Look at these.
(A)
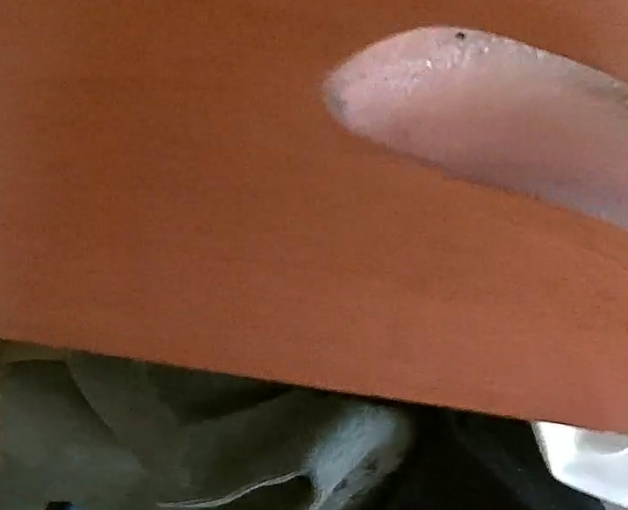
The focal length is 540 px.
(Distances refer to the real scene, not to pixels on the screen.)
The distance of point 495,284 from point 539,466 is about 3.6 inches.
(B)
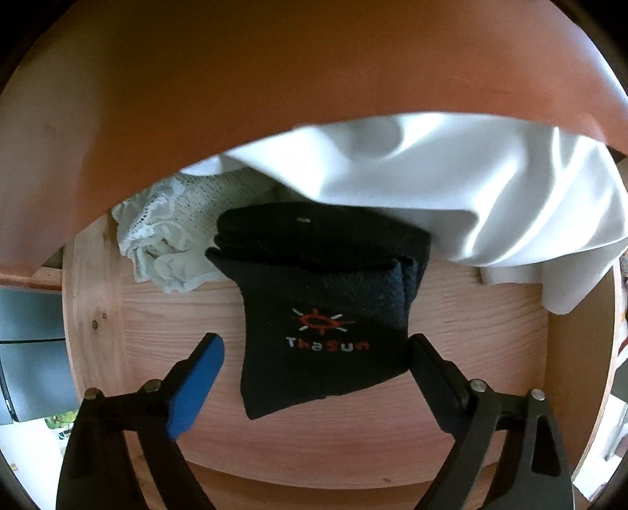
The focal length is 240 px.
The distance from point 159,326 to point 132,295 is 1.7 inches.
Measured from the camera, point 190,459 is 5.8 inches away.
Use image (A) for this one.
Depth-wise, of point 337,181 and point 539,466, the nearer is point 337,181.
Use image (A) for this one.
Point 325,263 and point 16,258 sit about 2.2 inches from each other.
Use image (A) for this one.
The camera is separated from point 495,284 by 3.3 inches.
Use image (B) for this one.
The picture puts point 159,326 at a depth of 6.2 inches.
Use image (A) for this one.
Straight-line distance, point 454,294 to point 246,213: 1.4 inches.
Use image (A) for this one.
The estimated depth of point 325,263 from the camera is 3.3 inches.
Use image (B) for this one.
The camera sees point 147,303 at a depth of 6.4 inches.
